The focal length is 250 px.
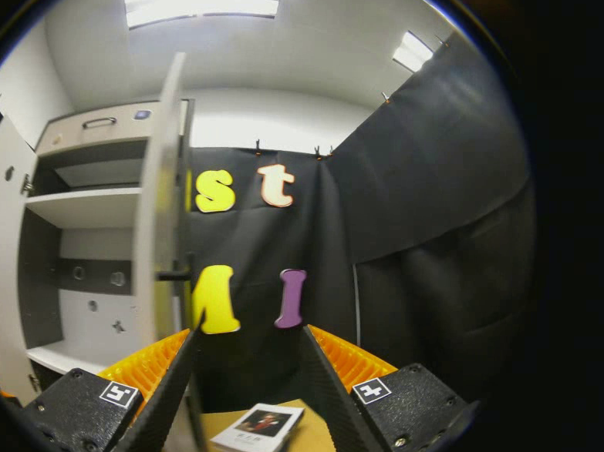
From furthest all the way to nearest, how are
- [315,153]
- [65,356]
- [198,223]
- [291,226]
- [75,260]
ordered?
[315,153], [291,226], [198,223], [75,260], [65,356]

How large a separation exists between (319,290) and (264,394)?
585 millimetres

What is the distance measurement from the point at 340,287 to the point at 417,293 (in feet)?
1.229

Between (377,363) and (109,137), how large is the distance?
23.99 inches

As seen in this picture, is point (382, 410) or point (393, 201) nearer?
point (382, 410)

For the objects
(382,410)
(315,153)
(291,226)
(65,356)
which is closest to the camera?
(382,410)

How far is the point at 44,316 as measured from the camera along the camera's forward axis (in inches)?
15.64

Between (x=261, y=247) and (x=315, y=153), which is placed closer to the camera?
(x=261, y=247)

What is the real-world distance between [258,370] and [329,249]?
27.05 inches

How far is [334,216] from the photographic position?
4.081 feet

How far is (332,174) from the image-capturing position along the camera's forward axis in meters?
1.357

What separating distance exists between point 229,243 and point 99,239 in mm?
483

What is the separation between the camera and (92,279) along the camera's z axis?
542 mm

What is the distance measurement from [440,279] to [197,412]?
34.55 inches

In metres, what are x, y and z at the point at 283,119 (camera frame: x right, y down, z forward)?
(-0.083, -0.862, 1.672)

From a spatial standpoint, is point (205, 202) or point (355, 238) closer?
point (205, 202)

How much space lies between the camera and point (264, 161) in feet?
3.830

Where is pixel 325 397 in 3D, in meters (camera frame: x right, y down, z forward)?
(0.017, 0.085, 0.089)

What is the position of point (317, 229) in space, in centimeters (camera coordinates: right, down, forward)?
(7.4, 1.3, 119.4)

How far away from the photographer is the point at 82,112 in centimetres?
40.8

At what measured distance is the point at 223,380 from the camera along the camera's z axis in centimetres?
79.4

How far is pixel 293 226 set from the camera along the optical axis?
1.108m

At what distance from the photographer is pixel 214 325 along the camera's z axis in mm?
811
